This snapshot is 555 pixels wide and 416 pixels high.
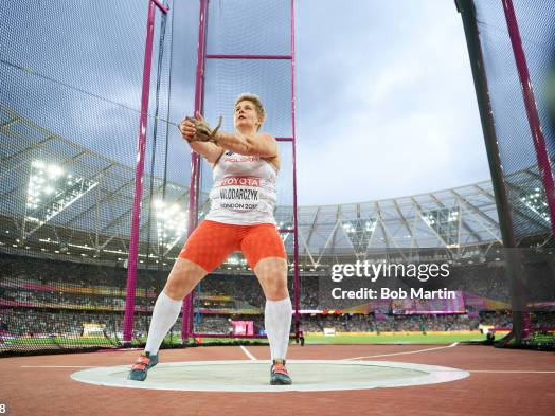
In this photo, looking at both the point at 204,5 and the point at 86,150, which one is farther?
the point at 204,5

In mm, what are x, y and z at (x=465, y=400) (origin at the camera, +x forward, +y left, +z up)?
(1889, -823, -845)

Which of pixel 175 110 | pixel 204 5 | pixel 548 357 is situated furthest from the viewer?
pixel 204 5

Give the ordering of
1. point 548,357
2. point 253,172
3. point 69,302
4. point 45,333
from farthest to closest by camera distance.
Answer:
point 69,302, point 45,333, point 548,357, point 253,172

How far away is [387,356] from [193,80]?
22.0ft

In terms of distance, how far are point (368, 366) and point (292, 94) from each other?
26.8ft

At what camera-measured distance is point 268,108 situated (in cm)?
1068

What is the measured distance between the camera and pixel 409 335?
30.0 metres

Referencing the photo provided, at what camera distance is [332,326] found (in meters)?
37.6

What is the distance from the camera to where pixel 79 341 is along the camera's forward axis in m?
10.6

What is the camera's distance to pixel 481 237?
37.8m

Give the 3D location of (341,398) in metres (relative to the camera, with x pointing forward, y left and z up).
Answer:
(1.93, -0.29, -0.86)

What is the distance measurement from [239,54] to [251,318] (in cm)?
3143

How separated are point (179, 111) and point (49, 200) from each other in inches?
156

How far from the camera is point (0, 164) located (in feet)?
28.4

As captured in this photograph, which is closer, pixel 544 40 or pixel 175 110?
pixel 544 40

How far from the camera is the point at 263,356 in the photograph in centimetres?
650

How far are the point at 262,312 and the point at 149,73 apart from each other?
104ft

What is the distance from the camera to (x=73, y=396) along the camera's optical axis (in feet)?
6.43

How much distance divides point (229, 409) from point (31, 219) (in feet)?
28.7

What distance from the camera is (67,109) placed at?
21.3ft

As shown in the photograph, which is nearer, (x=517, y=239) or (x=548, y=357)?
(x=548, y=357)

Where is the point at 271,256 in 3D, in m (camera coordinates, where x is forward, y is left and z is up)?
(2.75, 0.04, -0.32)
